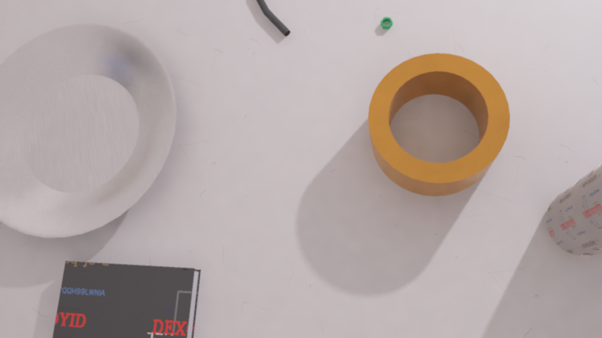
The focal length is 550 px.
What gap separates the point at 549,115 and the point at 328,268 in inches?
8.88

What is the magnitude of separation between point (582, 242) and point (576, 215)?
1.28 inches

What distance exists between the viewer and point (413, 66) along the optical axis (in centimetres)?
44.6

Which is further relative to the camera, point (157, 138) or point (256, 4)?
point (256, 4)

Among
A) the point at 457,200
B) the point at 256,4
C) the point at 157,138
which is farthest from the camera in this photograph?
the point at 256,4

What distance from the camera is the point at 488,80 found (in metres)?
0.43

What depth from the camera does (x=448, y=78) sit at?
45.1 cm

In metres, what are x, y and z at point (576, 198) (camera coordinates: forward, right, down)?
(0.368, 0.183, 0.019)

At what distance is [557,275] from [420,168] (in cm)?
13.8

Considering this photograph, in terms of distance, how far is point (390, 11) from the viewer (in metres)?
0.52

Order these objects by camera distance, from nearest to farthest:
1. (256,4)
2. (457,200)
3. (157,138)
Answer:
(457,200)
(157,138)
(256,4)

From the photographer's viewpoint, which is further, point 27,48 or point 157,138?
point 27,48

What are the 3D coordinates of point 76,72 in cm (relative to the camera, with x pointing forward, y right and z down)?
(54.6, -22.1, -9.5)

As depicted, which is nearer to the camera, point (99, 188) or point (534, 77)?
point (534, 77)

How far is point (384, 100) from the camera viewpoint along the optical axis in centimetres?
44.3

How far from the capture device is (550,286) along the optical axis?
17.02 inches

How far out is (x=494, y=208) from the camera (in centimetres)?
45.4

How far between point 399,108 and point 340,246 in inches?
5.18

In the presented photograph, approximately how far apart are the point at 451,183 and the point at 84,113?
348 millimetres

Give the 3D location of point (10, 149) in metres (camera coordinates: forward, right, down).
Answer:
(0.533, -0.279, -0.018)

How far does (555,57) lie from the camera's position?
18.83 inches

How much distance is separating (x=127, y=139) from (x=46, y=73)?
0.11m

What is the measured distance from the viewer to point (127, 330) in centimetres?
46.1
